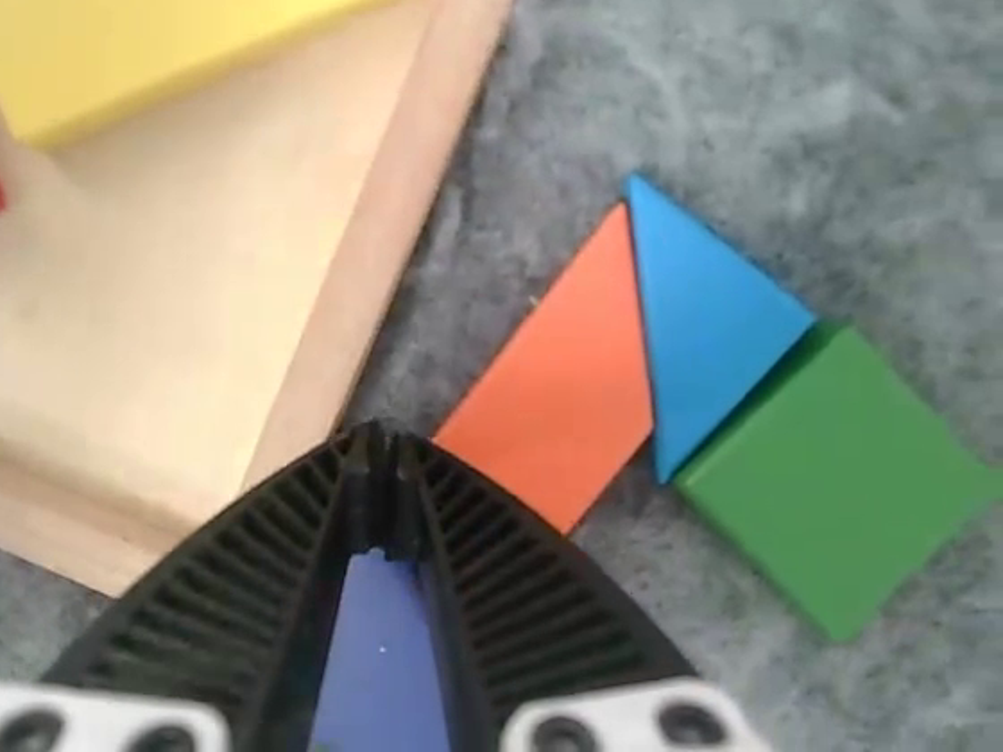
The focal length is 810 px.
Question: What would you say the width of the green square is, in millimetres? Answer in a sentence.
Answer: It measures about 36 millimetres.

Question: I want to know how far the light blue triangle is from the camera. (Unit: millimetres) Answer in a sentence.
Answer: Its depth is about 120 millimetres.

